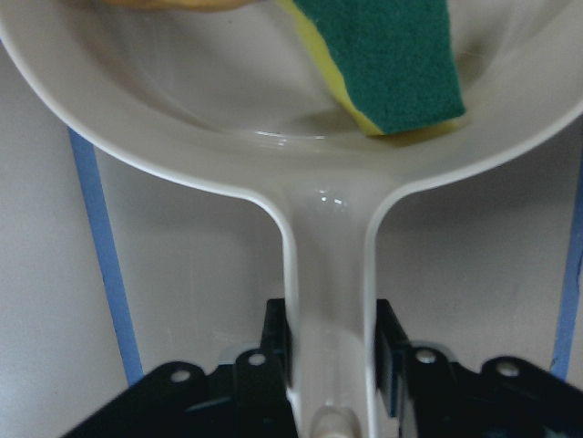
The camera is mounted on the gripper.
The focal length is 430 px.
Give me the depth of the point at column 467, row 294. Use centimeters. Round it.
about 22 cm
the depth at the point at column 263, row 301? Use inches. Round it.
about 9 in
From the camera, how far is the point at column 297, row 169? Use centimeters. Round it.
about 16 cm
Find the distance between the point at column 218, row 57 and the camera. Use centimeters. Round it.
about 18 cm
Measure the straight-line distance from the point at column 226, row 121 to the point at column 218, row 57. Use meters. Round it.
about 0.03 m
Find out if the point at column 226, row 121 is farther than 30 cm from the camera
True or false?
false
